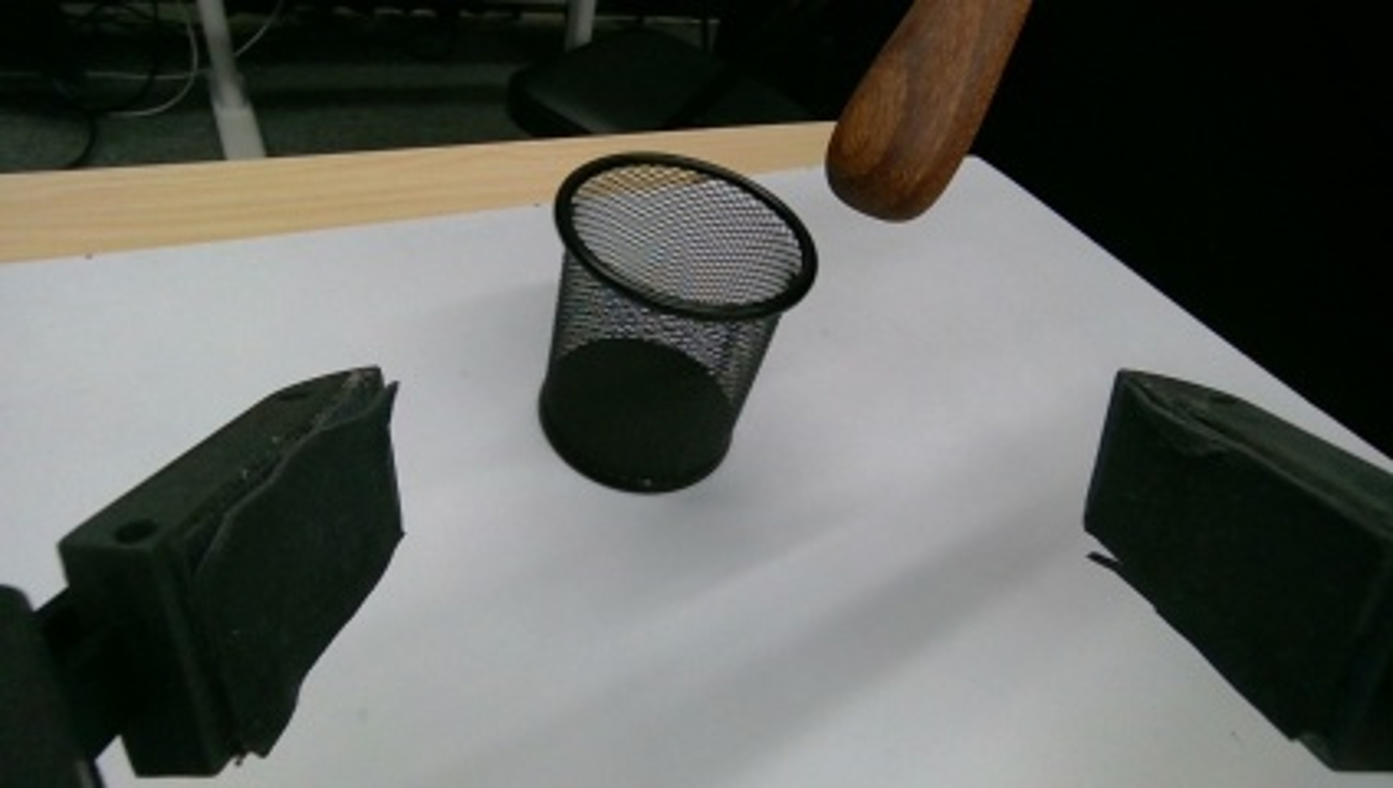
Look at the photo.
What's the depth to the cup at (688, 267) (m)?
0.300 m
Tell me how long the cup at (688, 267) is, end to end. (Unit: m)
0.127 m
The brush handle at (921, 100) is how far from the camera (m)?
0.159 m
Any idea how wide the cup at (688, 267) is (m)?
0.075 m
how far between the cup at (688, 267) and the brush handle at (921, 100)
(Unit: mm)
151 mm
